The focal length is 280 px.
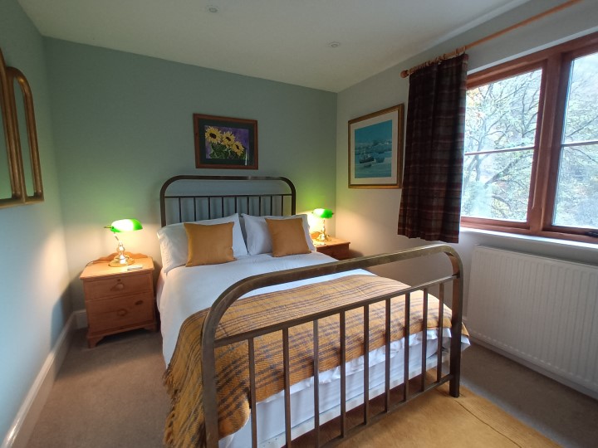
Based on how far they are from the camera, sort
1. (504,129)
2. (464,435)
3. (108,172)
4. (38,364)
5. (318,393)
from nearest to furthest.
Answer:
(318,393) → (464,435) → (38,364) → (504,129) → (108,172)

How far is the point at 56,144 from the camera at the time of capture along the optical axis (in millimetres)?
2330

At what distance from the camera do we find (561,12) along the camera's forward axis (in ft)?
5.42

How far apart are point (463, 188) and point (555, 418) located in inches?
64.0

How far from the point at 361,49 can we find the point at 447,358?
2.48 meters

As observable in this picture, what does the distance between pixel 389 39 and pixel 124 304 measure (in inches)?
120

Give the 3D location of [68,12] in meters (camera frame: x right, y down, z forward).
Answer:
(-1.56, -1.43, 1.91)

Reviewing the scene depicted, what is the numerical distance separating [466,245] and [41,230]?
3.12 meters

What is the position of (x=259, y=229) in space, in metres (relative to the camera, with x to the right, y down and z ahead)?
(-0.38, 0.05, 2.72)

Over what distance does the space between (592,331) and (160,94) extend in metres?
3.62

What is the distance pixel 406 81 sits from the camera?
263cm

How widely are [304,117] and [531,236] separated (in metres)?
2.49

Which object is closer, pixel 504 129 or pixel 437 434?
pixel 437 434

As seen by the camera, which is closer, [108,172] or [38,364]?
[38,364]

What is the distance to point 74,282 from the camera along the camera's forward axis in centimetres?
252

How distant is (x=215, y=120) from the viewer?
2.87 meters

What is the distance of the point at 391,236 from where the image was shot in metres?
2.93

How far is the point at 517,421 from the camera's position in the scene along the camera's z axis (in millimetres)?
1511

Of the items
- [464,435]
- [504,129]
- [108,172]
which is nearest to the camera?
[464,435]

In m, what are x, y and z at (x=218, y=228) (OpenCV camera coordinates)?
(-0.70, 0.04, 2.44)

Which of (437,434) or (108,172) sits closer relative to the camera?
(437,434)

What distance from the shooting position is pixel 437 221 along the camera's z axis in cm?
226

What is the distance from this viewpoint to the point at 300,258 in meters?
2.51
